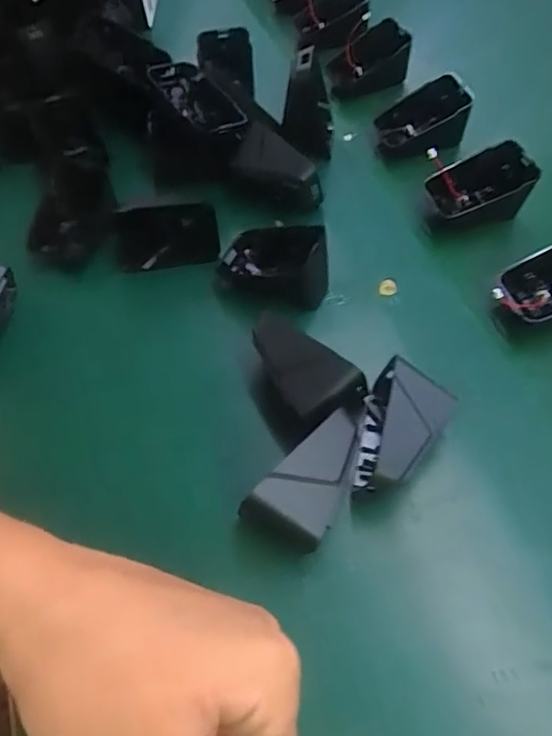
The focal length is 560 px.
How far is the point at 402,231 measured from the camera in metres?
0.398

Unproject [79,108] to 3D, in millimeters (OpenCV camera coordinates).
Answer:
(-146, -193, 416)

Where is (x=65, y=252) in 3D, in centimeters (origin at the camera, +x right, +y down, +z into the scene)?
(-14.5, -8.0, 38.7)

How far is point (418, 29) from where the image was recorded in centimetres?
120.4

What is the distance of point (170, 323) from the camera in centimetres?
37.0

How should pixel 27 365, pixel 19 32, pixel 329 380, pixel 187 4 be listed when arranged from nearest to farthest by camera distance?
pixel 329 380 → pixel 27 365 → pixel 19 32 → pixel 187 4

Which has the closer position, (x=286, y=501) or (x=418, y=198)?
(x=286, y=501)

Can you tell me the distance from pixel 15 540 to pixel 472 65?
141.0 cm

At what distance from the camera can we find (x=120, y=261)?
382 mm

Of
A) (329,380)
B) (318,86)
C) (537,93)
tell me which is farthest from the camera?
(537,93)

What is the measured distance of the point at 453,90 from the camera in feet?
1.389

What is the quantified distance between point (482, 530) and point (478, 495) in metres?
0.017

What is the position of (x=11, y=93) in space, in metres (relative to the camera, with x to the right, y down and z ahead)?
(-0.206, -0.214, 0.436)

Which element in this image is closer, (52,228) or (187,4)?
(52,228)

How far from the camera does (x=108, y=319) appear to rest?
0.370 m

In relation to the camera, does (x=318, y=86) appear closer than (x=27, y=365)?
No

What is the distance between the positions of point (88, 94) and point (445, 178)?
0.264 m

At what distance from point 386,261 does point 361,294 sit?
0.035m

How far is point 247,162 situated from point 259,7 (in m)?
0.299

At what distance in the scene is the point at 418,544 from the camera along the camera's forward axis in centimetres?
27.6

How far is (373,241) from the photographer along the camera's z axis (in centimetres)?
38.9

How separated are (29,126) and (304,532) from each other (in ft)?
1.245

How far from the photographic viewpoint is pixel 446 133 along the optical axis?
1.389 ft
